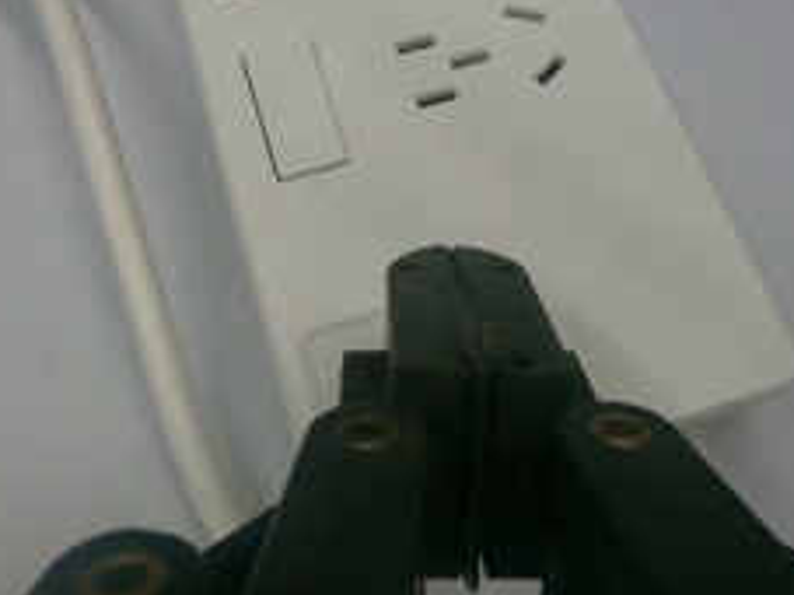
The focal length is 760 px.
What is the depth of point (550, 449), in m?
0.073
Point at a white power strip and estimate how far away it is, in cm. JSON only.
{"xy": [438, 103], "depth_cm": 14.4}
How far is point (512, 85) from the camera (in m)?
0.146
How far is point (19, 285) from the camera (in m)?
0.159
